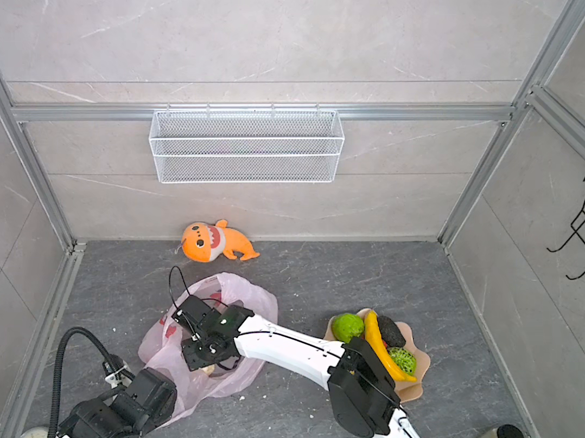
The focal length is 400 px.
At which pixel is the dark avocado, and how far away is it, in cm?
(393, 337), 93.2 cm
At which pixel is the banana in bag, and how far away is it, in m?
(372, 319), 0.945 m
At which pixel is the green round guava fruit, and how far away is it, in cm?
(344, 326), 92.4 cm
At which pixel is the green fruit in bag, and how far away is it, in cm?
(402, 358), 88.5 cm
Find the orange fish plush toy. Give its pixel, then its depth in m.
(203, 242), 1.113 m
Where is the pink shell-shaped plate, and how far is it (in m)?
(407, 391), 0.887 m
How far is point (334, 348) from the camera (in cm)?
58.5
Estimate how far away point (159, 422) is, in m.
0.70
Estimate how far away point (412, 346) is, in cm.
94.4
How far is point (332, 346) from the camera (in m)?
0.59
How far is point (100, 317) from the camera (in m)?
1.05
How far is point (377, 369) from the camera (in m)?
0.59
